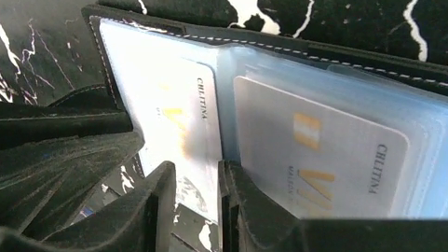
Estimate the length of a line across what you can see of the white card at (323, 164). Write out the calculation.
Actual size: about 5.3 cm
Endpoints: (239, 135), (395, 190)
Apparent size = sqrt((395 - 239)^2 + (190 - 135)^2) = 165 px
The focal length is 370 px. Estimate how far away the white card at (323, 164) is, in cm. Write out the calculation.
Depth = focal length * actual size / apparent size = 370 * 5.3 / 165 = 11.9 cm
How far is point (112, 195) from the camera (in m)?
0.27
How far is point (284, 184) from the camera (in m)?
0.13
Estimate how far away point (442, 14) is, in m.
0.08
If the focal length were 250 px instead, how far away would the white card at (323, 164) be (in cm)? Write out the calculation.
Depth = focal length * actual size / apparent size = 250 * 5.3 / 165 = 8.0 cm
